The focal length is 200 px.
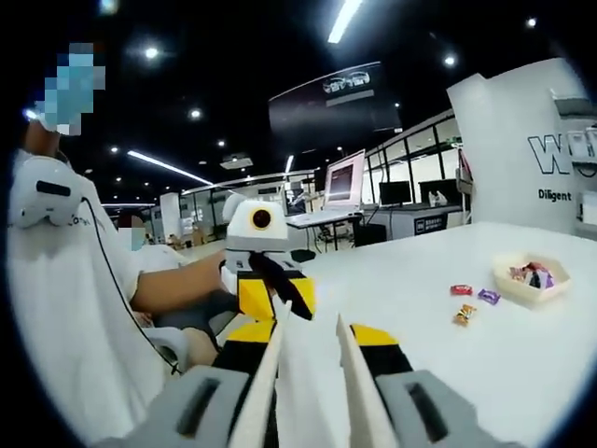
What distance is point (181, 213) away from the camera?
4687 millimetres

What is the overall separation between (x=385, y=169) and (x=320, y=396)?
207.45 inches

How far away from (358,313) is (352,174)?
59.5 cm

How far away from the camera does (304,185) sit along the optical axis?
15.338ft

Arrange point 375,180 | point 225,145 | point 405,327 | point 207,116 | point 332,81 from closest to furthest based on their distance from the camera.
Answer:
1. point 405,327
2. point 332,81
3. point 207,116
4. point 225,145
5. point 375,180

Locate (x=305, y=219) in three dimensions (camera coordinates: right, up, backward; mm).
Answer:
(-18, 55, -715)

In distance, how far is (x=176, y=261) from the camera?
0.950 m

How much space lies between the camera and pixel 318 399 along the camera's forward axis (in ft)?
0.454

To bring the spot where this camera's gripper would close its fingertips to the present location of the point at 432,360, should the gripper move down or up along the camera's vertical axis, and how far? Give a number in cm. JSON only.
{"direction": "down", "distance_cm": 8.4}

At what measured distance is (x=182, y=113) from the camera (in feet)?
7.433

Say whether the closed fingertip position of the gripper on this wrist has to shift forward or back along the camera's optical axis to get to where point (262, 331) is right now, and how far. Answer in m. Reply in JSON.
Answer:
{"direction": "back", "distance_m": 0.037}

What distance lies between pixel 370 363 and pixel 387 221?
2.555 metres

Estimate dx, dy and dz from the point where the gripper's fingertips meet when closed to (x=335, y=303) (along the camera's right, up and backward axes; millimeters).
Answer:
(33, -67, -203)

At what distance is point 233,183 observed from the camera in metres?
4.949

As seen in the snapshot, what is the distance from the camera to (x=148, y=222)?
4.515 metres

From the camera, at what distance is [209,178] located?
15.688 feet

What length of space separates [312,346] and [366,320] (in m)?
0.091

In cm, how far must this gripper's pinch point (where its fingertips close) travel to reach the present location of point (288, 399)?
11.1

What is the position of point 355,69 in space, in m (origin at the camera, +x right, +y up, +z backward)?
(0.190, 0.693, -0.587)

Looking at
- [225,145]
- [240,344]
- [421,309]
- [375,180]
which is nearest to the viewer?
[240,344]

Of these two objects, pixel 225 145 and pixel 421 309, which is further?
pixel 225 145

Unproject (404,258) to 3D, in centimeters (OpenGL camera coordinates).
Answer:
(26.7, -6.6, -51.1)

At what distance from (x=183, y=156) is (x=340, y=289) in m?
4.923

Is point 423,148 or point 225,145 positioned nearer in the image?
point 423,148

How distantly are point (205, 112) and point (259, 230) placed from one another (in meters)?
3.477

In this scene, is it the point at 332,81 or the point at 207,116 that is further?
the point at 207,116

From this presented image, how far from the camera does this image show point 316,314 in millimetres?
305
